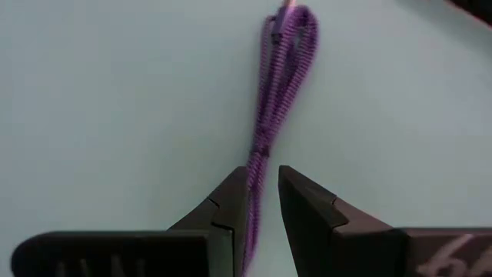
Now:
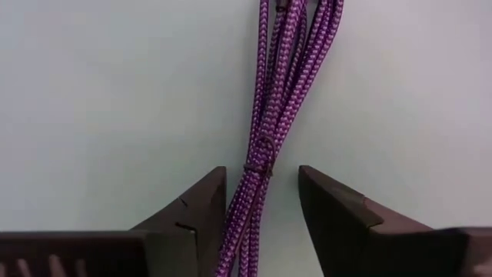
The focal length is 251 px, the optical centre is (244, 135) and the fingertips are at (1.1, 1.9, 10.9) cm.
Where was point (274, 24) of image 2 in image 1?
[270, 53]
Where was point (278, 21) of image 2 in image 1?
[273, 51]
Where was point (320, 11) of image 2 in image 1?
[301, 43]
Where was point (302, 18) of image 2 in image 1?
[290, 48]
